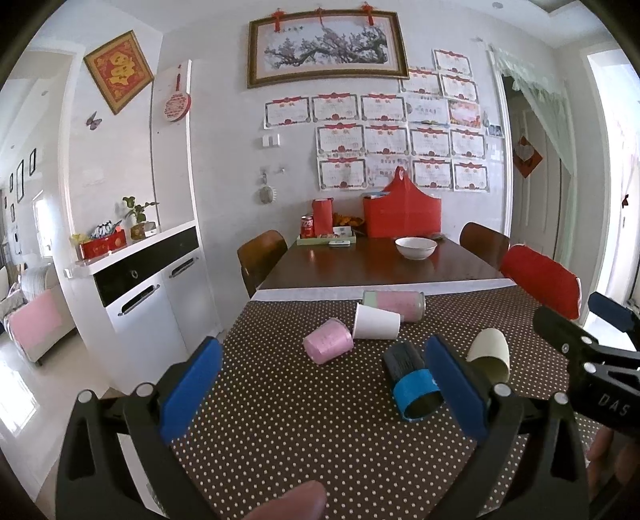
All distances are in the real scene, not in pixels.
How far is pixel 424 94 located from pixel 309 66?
28.57 inches

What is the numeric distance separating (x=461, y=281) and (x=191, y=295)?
4.868 ft

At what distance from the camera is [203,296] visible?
5.101 ft

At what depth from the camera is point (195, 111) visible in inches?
48.85

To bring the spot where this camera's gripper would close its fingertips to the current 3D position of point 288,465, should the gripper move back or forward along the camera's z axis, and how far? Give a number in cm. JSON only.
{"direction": "forward", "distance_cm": 10.5}

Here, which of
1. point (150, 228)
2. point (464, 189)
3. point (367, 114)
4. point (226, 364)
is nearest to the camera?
point (226, 364)

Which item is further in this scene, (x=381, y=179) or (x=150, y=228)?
(x=381, y=179)

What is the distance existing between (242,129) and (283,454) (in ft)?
5.179

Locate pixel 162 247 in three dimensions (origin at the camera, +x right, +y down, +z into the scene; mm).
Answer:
(-879, -112, 1148)

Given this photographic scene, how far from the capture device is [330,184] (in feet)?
4.555

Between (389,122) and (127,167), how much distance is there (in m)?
1.666

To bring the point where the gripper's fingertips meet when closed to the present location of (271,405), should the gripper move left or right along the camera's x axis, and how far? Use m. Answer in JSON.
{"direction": "left", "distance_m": 0.079}

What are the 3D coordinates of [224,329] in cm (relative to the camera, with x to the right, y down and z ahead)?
(-77.1, 48.4, 179.7)

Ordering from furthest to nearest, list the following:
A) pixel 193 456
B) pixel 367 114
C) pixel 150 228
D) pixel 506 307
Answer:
pixel 367 114 → pixel 150 228 → pixel 506 307 → pixel 193 456

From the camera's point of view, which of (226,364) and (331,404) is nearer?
(331,404)

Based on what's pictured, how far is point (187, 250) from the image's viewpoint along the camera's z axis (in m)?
1.395

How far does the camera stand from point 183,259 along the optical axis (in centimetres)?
135.2

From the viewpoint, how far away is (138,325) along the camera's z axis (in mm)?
918

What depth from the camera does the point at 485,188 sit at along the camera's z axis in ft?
4.274

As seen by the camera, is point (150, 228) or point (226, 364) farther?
point (150, 228)

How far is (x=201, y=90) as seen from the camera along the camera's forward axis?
1.185 meters

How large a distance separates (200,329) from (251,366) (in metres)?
1.302

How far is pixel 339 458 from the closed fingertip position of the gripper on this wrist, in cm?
23.8

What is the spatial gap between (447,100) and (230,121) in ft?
4.523

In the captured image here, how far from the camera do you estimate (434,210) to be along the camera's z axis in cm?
119.3

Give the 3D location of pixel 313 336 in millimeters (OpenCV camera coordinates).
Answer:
(-15, 120, 422)

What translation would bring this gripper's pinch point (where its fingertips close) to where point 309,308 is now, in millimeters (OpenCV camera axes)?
(-30, 69, 496)
